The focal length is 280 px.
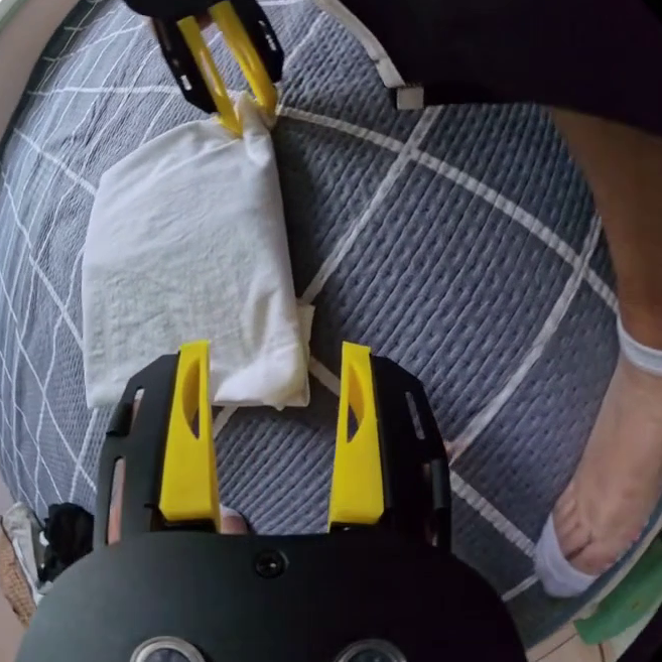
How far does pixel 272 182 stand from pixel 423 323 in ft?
0.56

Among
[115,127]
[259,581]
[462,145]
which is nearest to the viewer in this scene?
[259,581]

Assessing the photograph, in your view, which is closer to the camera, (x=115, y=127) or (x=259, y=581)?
(x=259, y=581)

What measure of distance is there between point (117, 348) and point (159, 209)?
149mm

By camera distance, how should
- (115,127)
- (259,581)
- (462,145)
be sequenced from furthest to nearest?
1. (115,127)
2. (462,145)
3. (259,581)

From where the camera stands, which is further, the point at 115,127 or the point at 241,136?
the point at 115,127

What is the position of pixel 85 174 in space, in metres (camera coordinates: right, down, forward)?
(-0.426, -0.299, 0.338)

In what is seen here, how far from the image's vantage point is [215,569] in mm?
40

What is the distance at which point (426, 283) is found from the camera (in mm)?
220

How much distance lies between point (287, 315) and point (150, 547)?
18.6cm

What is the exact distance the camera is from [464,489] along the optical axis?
202 mm

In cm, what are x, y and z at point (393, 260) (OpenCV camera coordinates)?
(5.2, -5.7, 22.7)

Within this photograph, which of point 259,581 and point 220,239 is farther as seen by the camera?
point 220,239

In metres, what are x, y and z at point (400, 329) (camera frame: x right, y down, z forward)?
(0.055, -0.001, 0.224)

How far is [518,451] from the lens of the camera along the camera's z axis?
0.636 ft

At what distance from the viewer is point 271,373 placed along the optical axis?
0.706 ft

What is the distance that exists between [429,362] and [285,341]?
114mm

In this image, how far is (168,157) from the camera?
0.23 metres

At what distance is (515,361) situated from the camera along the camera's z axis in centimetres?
20.1

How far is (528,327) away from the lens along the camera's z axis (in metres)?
0.20

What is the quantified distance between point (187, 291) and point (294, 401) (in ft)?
0.44

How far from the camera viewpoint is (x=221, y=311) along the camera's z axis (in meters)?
0.22

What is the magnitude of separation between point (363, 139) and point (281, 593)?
11.42 inches
